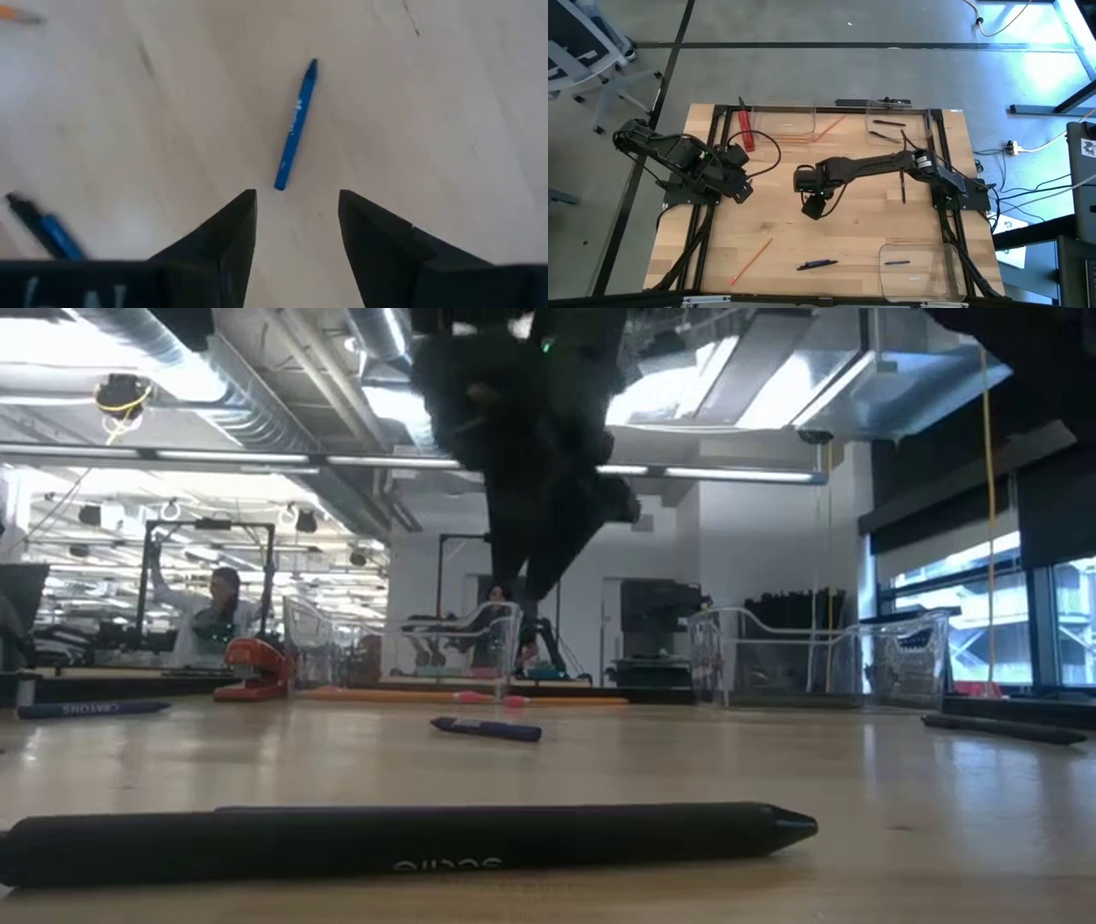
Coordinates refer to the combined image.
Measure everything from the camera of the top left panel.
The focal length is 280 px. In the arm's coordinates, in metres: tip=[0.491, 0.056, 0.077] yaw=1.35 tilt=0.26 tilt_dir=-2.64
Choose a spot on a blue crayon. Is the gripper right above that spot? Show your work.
Blue crayon: pixel (296, 126)
Going straight down, the gripper lands at: (309, 160)
Gap right in the picture ~ -0.008 m
Gap up in the picture ~ 0.023 m
Picture right, in the arm's axes = (cos(yaw), sin(yaw)) = (cos(1.35), sin(1.35)) = (0.219, 0.976)
Picture up, in the arm's axes = (-sin(yaw), cos(yaw)) = (-0.976, 0.219)
Move = gap right * picture right + gap up * picture up = -0.008 * (0.219, 0.976) + 0.023 * (-0.976, 0.219) = (-0.024, -0.003) m
New position = tip + move = (0.491, 0.056) + (-0.024, -0.003) = (0.467, 0.053) m
Distance to move = sqrt((-0.024)**2 + (-0.003)**2) = 0.024 m
Lined up (within 0.02 m)? 0.024 >= 0.02, so no
